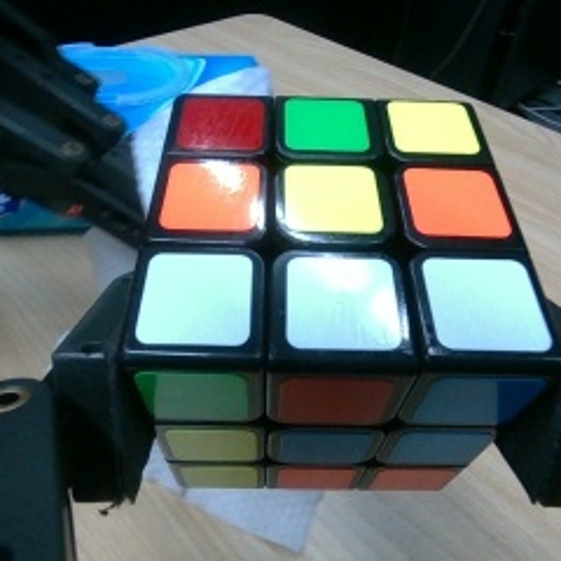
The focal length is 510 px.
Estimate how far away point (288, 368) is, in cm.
6.5
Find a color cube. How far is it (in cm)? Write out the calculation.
Location: (342, 344)
Opposite edges: (135, 290), (542, 296)
Apparent span = √((542 - 135)² + (296 - 290)²) = 407 px
Actual span ≈ 5.7 cm
Distance = focal length · actual span / apparent span = 510 · 5.7 / 407 = 7.1 cm
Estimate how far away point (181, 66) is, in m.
0.317
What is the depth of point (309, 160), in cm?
8.4
